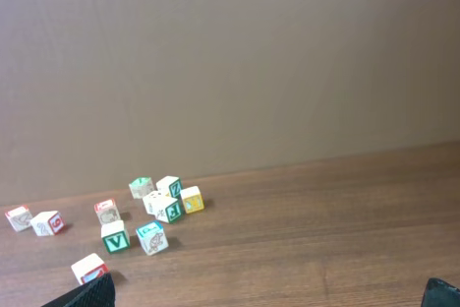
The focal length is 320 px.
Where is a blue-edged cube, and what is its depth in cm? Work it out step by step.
Pixel: (151, 235)
Opposite edges: (147, 225), (158, 251)
Size in pixels = sqrt((158 - 147)**2 + (251 - 225)**2) = 28 px
Physical size ~ 3.8 cm
Depth = focal length * physical size / size in pixels = 320 * 3.8 / 28 = 43.4 cm
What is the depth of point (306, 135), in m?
0.603
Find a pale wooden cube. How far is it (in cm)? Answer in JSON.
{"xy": [88, 269], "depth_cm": 36.5}
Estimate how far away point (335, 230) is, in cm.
41.6
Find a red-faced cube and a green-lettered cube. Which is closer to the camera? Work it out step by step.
Red-faced cube: at (47, 222), depth ~ 49.8 cm
Green-lettered cube: at (115, 236), depth ~ 43.5 cm
Depths: 43.5 < 49.8
Answer: green-lettered cube
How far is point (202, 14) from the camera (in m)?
0.506
